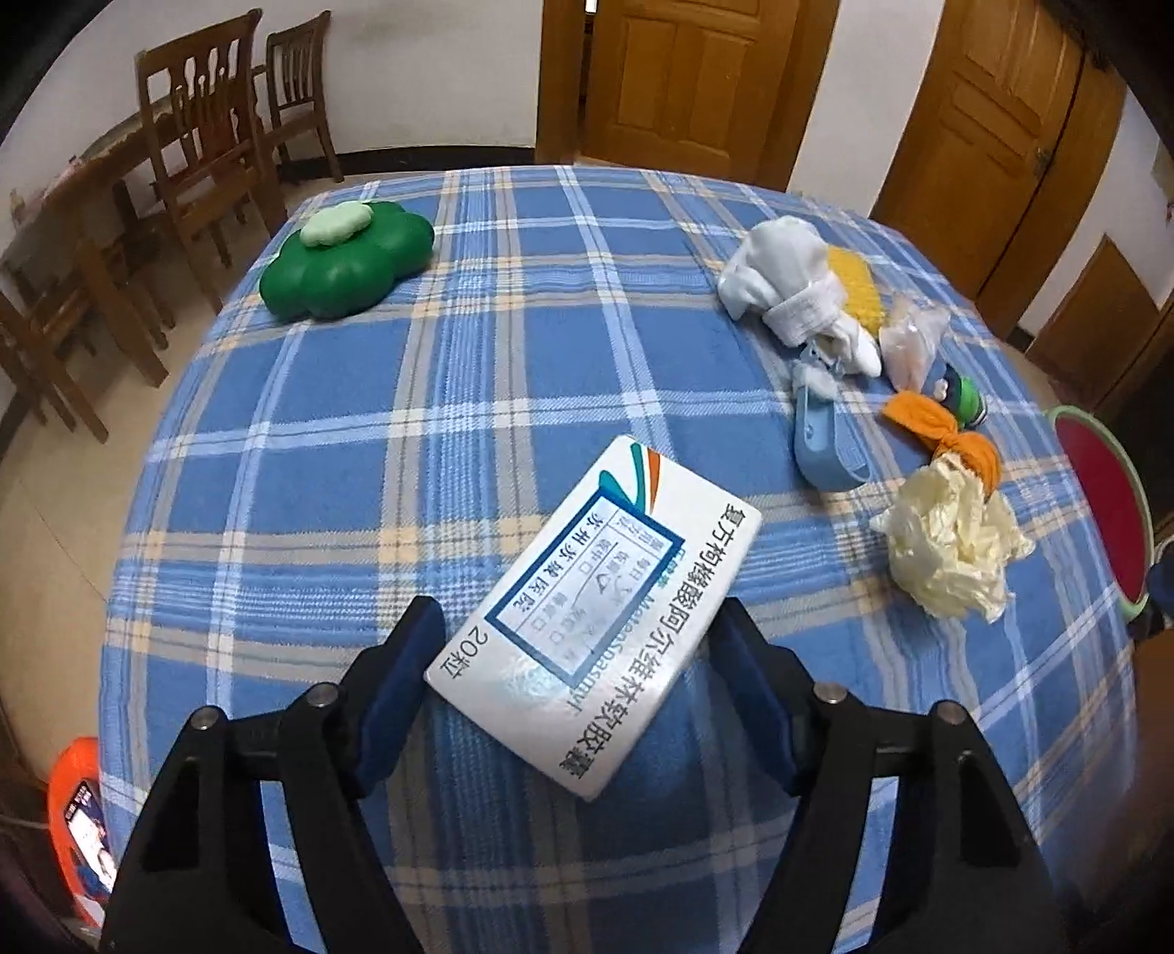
**Question:** Would the box make it through a 0.03 m-wide passage? Reply YES or NO.
**Answer:** NO

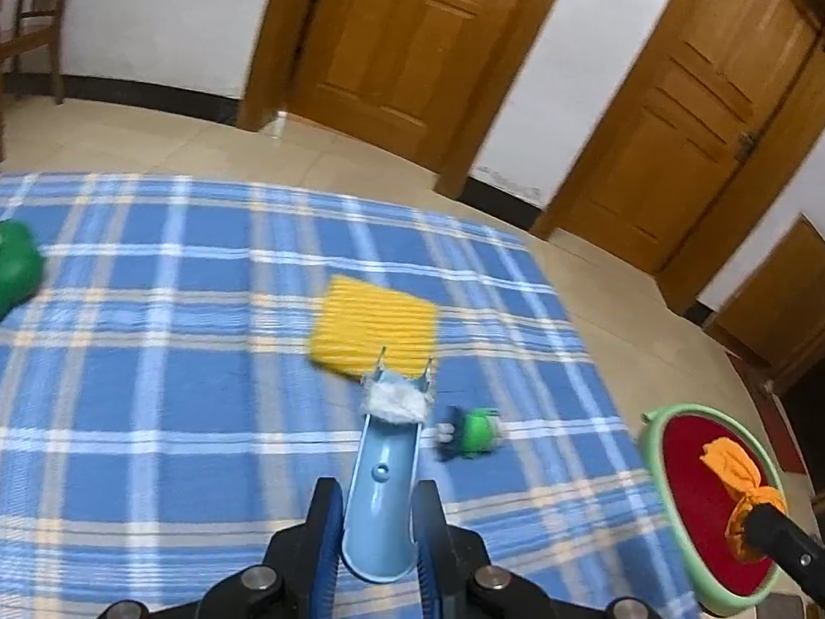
**Question:** Would the small green toy @ (470, 433) make it through a 0.011 m-wide passage? Reply YES or NO.
**Answer:** NO

